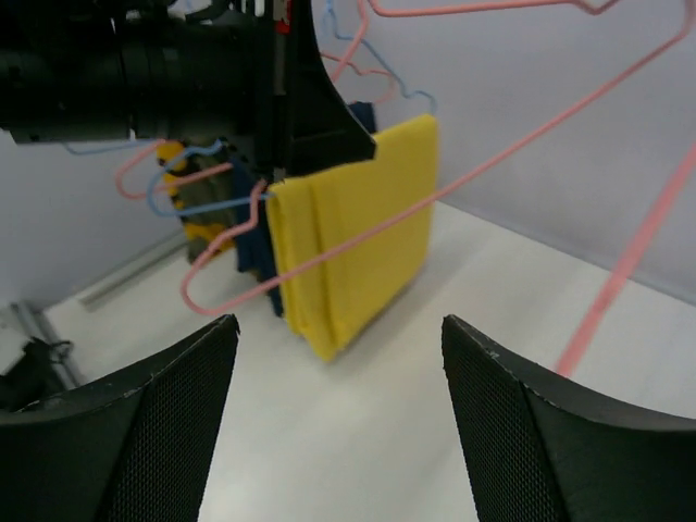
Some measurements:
Out of the spot at <89, 454> and the spot at <570, 270>, the one further from the camera is the spot at <570, 270>.
Going straight from the spot at <510, 53> to the spot at <294, 201> covers 47 cm.
The spot at <294, 201> lies at roughly 42 cm from the camera.
Measured point to point, the spot at <562, 257> and the spot at <571, 121> are 23 cm apart.
From the camera's viewpoint, the farther of the spot at <510, 53> and the spot at <685, 129> is the spot at <510, 53>.
